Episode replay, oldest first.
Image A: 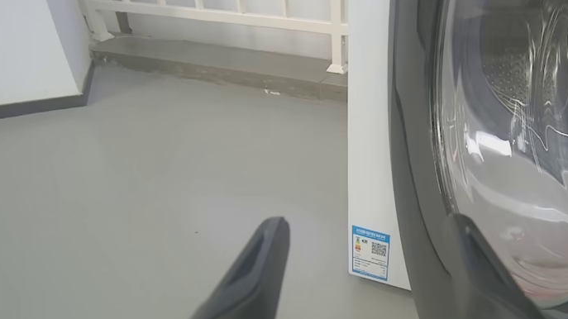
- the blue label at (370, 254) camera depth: 0.7 meters
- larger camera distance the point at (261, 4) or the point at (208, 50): the point at (208, 50)
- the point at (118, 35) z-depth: 1.8 meters
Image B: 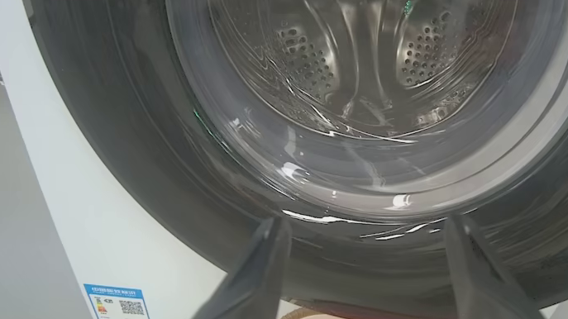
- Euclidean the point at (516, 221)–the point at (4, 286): 0.8 meters
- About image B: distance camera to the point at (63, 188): 0.4 meters
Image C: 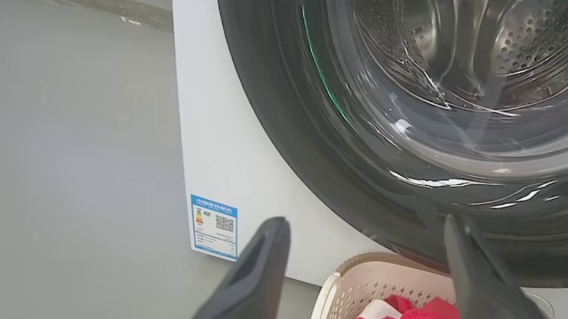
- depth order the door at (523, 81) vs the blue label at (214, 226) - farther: the blue label
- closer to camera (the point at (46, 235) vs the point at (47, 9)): the point at (46, 235)
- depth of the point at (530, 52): 0.4 meters
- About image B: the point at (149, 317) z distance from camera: 0.6 meters
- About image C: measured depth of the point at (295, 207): 0.5 meters
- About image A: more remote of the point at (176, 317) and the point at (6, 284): the point at (6, 284)
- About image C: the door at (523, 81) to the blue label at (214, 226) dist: 0.5 meters
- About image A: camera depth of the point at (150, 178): 1.1 meters
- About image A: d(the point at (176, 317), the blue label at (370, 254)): 0.3 meters
